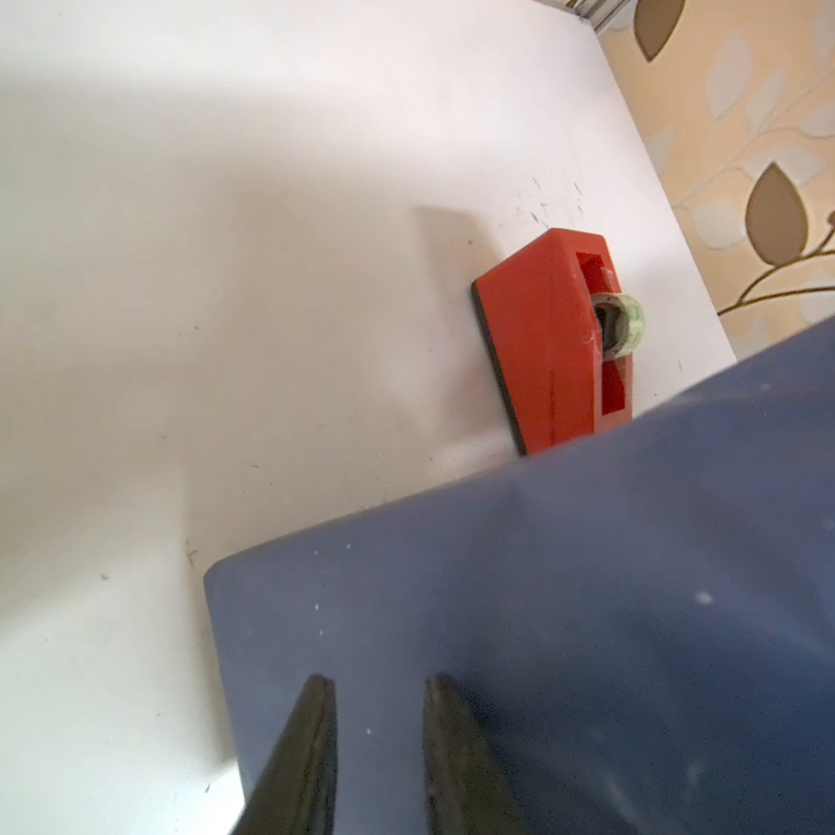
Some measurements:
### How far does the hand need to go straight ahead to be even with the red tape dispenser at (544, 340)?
20.8 cm

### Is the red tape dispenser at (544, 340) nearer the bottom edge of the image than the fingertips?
No

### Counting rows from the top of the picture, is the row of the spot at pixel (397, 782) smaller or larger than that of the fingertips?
Larger

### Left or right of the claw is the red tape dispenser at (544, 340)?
Right

